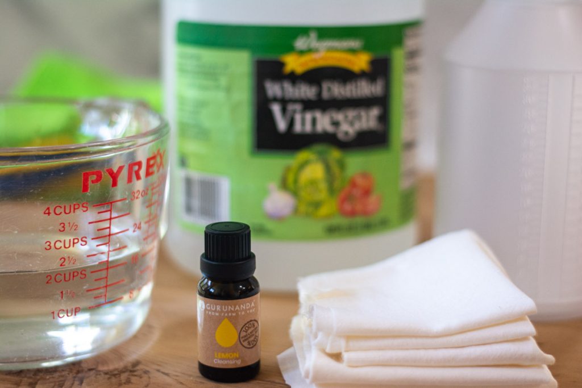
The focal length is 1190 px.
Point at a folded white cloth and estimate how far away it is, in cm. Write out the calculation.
Location: (416, 293)
Endpoints: (301, 304), (511, 283)
Span in the image = sqrt((511 - 301)**2 + (304 - 283)**2) = 211 px
Actual span ~ 9.5 cm
Distance = focal length * actual span / span in the image = 1190 * 9.5 / 211 = 53.6 cm
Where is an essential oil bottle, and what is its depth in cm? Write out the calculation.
Location: (228, 305)
Endpoints: (227, 221), (229, 382)
Span in the image = sqrt((229 - 227)**2 + (382 - 221)**2) = 161 px
Actual span ~ 7.1 cm
Distance = focal length * actual span / span in the image = 1190 * 7.1 / 161 = 52.5 cm
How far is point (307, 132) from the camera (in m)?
0.624
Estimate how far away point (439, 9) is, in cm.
79.0
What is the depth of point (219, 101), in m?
0.628
